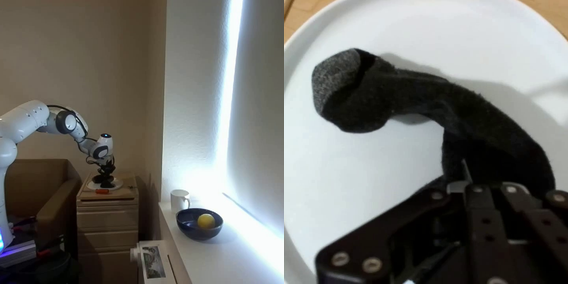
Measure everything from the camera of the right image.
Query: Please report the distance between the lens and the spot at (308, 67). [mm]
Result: 206 millimetres
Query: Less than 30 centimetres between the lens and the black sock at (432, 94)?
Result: Yes
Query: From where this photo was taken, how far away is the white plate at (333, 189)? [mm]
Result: 206 millimetres
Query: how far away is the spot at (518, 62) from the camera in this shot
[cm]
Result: 22.8 centimetres
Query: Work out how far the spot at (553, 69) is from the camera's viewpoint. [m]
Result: 0.228 metres
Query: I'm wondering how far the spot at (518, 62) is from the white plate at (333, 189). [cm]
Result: 17.0 centimetres
